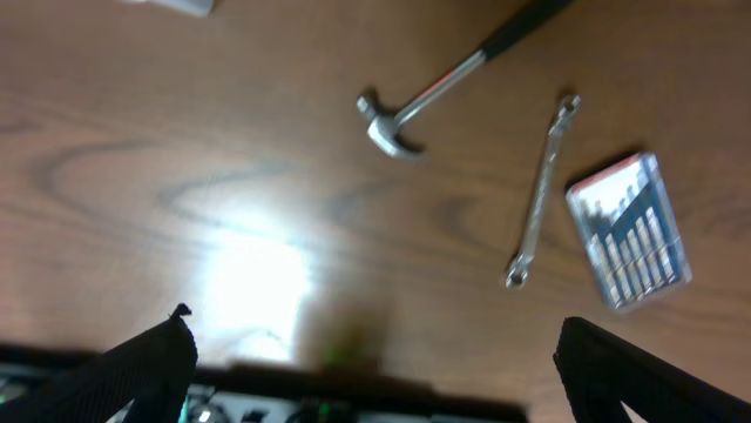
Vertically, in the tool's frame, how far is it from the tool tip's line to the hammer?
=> up 8 millimeters
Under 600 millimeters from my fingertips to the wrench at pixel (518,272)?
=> yes
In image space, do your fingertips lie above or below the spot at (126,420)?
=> above
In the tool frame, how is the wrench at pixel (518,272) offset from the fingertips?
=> right 130 millimeters; down 122 millimeters; forward 217 millimeters
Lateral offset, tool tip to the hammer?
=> right 11 millimeters
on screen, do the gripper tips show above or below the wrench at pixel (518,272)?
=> below
